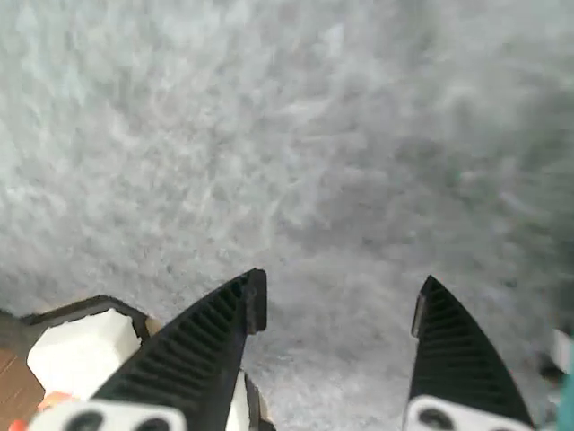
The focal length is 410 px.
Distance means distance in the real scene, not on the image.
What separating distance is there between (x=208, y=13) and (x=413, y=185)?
0.069 m

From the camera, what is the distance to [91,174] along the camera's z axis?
132 millimetres

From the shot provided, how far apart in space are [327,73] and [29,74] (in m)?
0.083

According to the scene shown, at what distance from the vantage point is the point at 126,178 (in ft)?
0.426

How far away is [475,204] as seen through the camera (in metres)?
0.114

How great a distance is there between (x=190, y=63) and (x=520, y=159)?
88 mm

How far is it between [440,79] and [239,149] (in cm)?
5.5

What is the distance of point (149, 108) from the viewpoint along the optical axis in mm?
114

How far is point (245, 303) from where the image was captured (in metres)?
0.115

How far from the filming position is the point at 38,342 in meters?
0.180

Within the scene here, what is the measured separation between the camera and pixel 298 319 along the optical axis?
156mm

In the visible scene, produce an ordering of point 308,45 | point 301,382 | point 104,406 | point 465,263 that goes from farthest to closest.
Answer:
point 301,382
point 465,263
point 308,45
point 104,406

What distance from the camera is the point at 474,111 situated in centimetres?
10.0

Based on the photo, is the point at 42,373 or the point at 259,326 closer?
the point at 259,326

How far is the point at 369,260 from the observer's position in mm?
133

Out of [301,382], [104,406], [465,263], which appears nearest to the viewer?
[104,406]

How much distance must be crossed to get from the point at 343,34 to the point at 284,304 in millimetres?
96

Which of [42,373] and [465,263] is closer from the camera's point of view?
[465,263]

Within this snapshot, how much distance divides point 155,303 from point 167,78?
9.5 cm

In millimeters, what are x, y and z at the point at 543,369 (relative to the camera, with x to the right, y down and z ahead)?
(96, 58, 150)

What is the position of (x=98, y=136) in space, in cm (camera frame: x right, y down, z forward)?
(-5.5, -2.2, 12.2)

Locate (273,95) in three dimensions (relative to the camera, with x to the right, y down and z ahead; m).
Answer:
(-0.002, -0.030, 0.106)

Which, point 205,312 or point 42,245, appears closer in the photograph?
point 205,312
